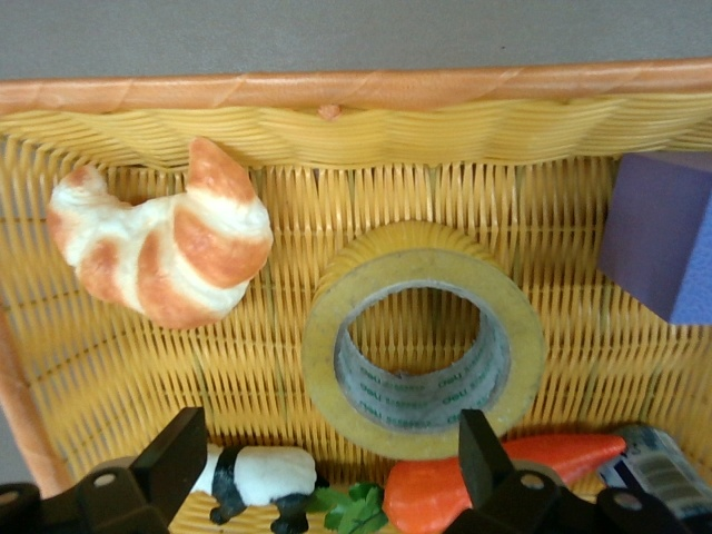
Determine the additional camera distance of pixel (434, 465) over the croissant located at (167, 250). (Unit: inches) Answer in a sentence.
Compared with the croissant located at (167, 250), pixel (434, 465) is farther from the lens by 2.8 in.

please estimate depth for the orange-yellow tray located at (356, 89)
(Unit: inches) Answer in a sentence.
The z-distance from the camera to the orange-yellow tray located at (356, 89) is 5.9 in.

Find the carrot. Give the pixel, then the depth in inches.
(428, 495), 9.7 in

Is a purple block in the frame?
Yes

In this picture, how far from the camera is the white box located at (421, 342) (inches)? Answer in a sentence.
I don't see the white box anywhere in the frame.

